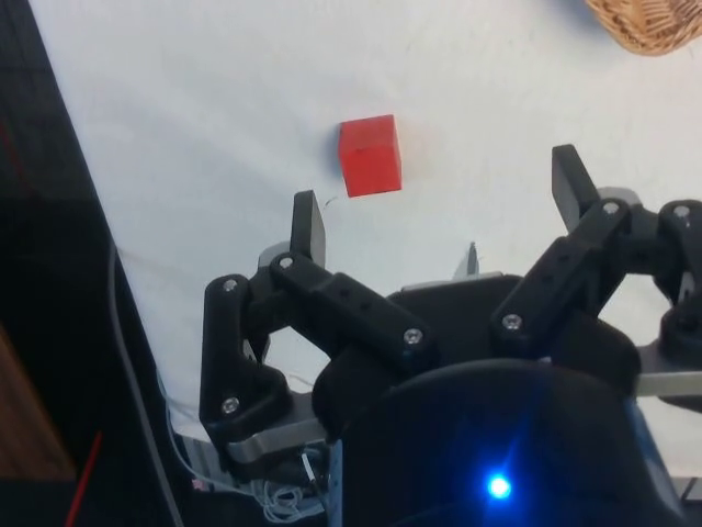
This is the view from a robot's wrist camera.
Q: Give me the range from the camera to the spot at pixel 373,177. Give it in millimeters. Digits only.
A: 587
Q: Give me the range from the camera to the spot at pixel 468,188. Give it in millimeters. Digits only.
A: 651
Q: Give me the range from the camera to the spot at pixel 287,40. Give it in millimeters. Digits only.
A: 558
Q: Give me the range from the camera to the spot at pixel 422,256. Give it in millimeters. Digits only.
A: 710
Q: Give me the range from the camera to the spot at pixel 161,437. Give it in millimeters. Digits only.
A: 1011
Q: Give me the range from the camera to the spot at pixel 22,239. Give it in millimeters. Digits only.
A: 1507
